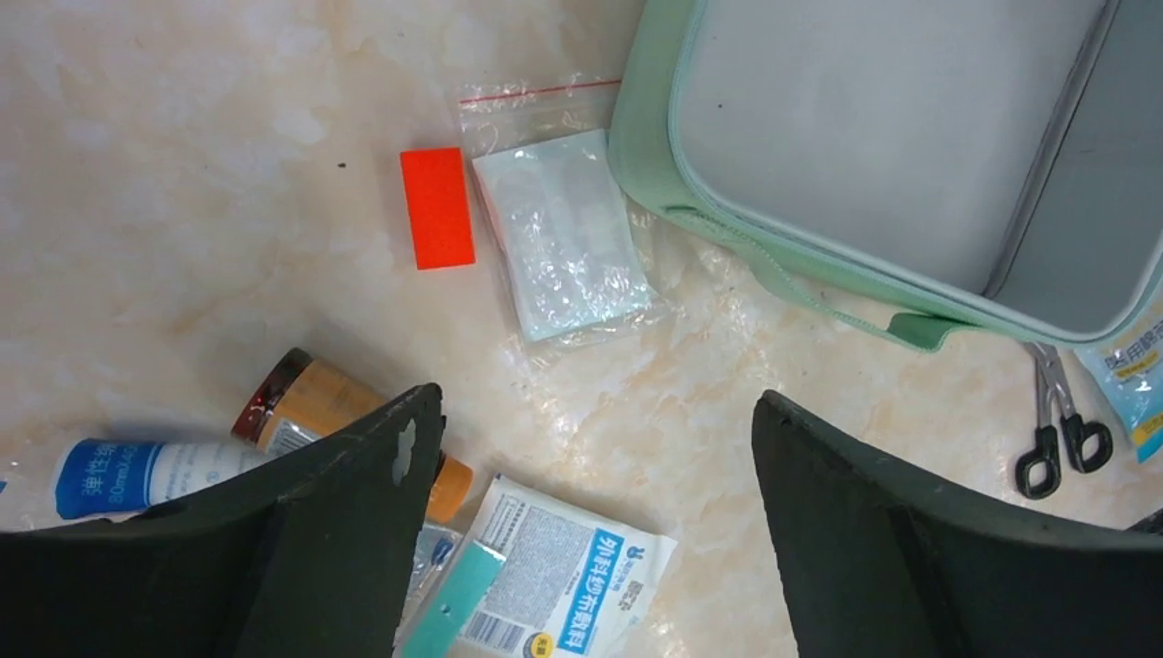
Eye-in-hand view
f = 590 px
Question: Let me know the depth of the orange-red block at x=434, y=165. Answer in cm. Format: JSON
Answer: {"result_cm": 25.0}

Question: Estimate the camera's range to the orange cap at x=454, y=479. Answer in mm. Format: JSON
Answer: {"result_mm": 271}

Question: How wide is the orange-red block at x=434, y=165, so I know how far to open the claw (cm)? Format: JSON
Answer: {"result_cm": 2.5}

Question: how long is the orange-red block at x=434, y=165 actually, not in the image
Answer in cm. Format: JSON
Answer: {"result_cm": 4.9}

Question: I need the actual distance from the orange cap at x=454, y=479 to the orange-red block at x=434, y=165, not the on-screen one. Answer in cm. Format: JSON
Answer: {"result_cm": 13.9}

